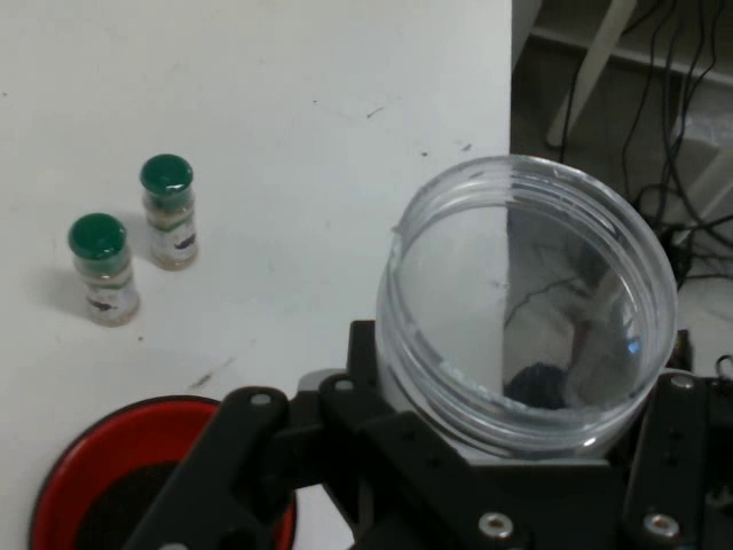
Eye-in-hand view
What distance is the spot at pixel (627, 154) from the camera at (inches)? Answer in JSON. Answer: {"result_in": 57.9}
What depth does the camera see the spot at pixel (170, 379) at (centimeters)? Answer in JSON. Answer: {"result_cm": 52.6}
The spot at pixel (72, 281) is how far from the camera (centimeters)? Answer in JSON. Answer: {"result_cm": 55.6}
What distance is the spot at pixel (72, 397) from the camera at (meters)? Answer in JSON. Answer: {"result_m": 0.508}
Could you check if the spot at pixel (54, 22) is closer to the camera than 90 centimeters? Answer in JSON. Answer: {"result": true}
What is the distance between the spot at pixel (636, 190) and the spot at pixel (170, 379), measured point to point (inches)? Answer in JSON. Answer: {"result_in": 45.4}
